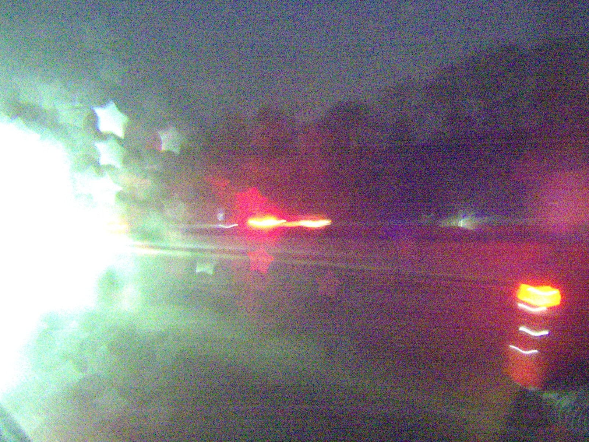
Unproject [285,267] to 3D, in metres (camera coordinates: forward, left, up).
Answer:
(12.15, 0.30, -1.51)

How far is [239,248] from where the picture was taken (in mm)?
15474

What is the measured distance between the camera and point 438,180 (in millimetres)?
40094

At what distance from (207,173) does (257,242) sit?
212ft

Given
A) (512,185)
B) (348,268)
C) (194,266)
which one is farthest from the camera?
(512,185)

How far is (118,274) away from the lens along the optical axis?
1105cm

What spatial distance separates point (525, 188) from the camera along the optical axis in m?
34.6

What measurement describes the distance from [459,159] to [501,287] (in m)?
44.8

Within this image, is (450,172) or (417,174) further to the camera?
(417,174)

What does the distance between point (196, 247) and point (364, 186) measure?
34.2 m

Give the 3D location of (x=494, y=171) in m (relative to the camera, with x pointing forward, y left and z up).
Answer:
(37.69, -20.02, 4.84)

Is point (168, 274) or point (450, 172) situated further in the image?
point (450, 172)

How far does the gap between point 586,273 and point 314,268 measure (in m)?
8.20

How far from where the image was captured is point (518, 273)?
3.15 meters

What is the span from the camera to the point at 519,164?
120ft

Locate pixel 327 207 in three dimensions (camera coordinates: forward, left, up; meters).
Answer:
(47.52, -4.14, 1.72)

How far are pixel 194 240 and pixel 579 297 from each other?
54.5 ft

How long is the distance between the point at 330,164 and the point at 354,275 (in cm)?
5537

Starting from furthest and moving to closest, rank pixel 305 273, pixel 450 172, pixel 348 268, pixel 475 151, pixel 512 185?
pixel 475 151 > pixel 450 172 > pixel 512 185 > pixel 348 268 > pixel 305 273

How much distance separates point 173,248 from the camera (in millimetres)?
18617

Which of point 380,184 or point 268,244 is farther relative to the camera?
point 380,184

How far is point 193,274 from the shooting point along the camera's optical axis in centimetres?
1091

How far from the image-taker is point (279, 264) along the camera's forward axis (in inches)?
536
